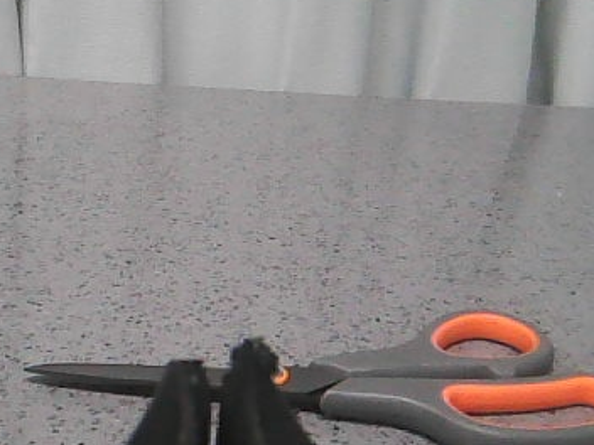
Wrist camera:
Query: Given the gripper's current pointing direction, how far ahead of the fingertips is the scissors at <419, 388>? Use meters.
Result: The scissors at <419, 388>: 0.136 m.
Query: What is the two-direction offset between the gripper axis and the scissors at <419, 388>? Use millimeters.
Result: Move 69 mm to the right and 88 mm down.
